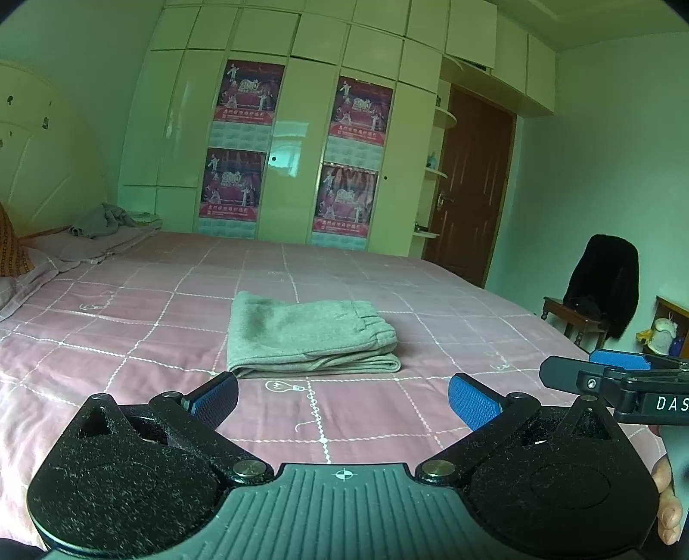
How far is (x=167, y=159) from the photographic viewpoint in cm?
208.9

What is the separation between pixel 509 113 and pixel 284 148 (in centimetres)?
273.2

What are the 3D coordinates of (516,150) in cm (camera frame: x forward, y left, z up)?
(311.5, -208.6, 176.7)

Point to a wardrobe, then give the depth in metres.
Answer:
(302, 129), 2.146 metres

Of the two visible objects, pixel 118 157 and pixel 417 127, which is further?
pixel 417 127

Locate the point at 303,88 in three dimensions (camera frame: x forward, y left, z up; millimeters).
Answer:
(2015, 259, 1568)

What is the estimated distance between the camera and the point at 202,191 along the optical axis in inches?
87.31

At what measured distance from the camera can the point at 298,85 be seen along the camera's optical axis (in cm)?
200.3

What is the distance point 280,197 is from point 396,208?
2.994 feet

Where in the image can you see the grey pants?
[308, 338]

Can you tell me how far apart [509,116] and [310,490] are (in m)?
4.155

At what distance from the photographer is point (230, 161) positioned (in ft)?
7.164

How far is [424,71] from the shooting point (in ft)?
6.972

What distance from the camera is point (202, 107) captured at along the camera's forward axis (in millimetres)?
1988

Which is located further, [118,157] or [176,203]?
[176,203]

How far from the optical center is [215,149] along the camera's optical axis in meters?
2.127

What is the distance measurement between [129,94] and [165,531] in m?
2.510

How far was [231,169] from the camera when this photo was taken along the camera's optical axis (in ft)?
7.240

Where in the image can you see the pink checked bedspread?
[129,328]
